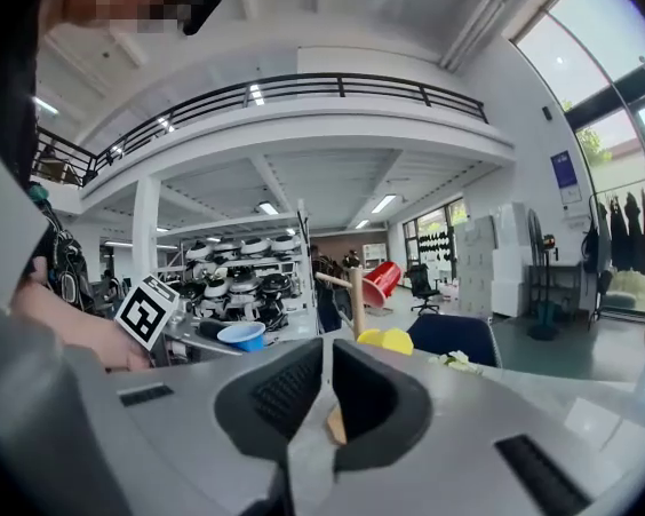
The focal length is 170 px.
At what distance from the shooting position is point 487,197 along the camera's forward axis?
2.314 m

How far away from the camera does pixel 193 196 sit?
3.023 metres

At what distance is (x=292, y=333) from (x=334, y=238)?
435.6 cm

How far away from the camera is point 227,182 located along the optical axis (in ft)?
9.086

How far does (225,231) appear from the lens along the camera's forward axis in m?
2.179

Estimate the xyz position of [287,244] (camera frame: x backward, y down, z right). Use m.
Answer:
(-1.705, -0.137, -0.351)

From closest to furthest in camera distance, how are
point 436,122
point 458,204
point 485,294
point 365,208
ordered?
1. point 436,122
2. point 485,294
3. point 458,204
4. point 365,208

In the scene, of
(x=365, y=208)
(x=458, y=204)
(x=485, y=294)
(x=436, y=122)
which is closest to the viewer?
(x=436, y=122)

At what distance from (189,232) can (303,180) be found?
2.153m

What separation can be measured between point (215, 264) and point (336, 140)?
6.062 ft

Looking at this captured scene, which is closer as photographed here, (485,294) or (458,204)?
(485,294)

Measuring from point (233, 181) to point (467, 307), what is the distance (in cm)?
502.8

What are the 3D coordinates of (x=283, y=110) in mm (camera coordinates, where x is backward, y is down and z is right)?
(-1465, -1560, -440)

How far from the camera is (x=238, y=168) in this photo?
7.984 feet

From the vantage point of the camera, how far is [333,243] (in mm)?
5787

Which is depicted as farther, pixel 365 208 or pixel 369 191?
pixel 365 208

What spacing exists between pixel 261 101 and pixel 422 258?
581.1 cm

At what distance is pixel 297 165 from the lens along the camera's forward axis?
101.31 inches

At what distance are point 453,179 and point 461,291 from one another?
2.487 meters

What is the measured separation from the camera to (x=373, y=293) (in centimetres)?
29.6

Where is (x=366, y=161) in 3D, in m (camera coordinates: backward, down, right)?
(-2.580, -1.611, 0.724)

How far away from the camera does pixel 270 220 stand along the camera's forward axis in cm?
172.8

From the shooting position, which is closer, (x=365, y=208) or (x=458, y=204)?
(x=458, y=204)
